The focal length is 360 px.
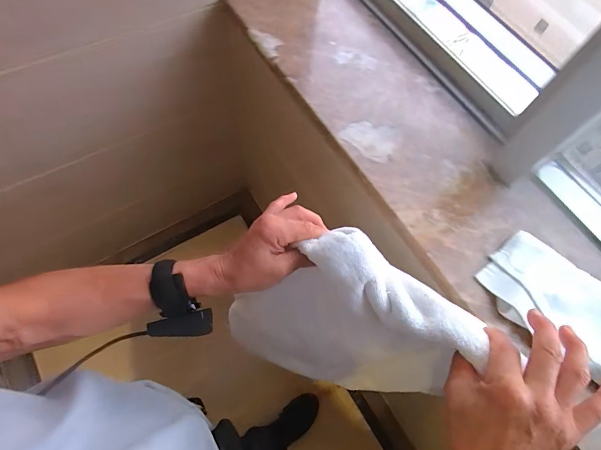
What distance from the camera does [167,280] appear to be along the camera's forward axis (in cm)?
38.6

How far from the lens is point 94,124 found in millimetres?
875

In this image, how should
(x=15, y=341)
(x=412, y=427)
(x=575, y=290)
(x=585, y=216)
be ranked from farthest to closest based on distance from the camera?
(x=412, y=427), (x=585, y=216), (x=575, y=290), (x=15, y=341)

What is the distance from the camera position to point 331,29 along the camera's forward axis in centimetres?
79.0

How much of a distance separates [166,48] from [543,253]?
2.893 feet

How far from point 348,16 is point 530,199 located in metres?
0.552

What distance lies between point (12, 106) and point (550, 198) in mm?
1042

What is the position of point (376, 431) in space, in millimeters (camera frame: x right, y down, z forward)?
(252, 680, 1183)

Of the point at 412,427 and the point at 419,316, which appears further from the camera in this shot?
the point at 412,427

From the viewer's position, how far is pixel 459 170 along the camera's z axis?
0.658 meters

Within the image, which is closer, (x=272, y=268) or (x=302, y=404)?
(x=272, y=268)

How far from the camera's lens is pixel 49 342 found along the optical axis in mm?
362

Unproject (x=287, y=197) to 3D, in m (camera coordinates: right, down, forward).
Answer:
(-0.017, -0.036, 0.472)

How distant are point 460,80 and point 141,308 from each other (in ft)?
2.811

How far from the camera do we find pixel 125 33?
2.385 feet

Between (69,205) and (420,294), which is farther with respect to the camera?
(69,205)

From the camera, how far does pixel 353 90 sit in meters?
0.726

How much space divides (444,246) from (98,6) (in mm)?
763

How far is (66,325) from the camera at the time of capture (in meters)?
0.356

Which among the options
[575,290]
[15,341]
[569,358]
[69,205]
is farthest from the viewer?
[69,205]

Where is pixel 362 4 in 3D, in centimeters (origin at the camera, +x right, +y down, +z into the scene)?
(14.6, -51.8, 84.1)

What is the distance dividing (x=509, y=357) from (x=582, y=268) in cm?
40.4

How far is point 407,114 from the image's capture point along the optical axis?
0.709 metres
